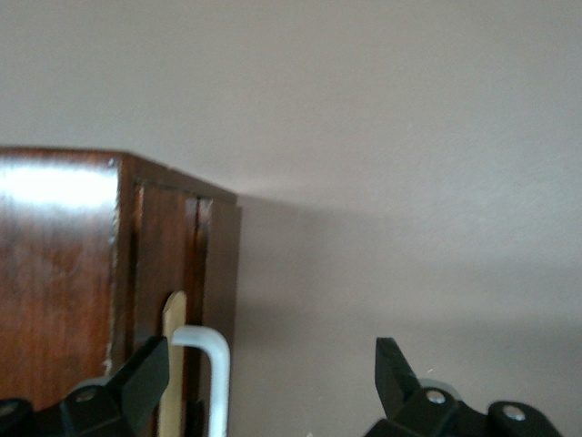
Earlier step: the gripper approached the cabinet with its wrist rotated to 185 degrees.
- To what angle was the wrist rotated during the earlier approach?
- 185 degrees
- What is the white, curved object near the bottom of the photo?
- A handle
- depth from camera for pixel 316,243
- 346 millimetres
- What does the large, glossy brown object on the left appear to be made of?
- Wood
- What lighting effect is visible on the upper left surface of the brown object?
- A bright, glossy reflection
